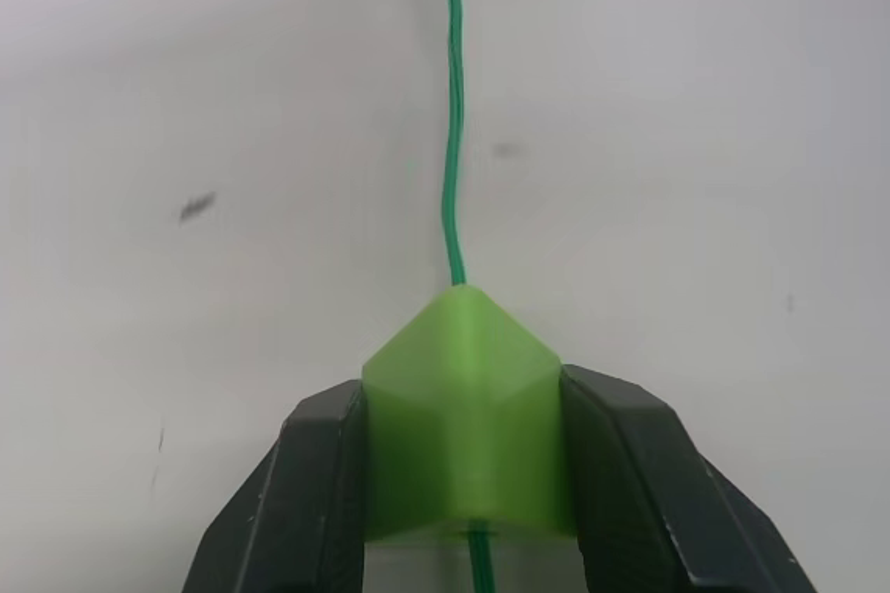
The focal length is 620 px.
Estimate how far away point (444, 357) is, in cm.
8.3
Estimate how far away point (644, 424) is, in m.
0.072
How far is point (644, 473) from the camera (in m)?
0.066
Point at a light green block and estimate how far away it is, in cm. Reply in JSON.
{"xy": [461, 386], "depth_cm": 7.9}
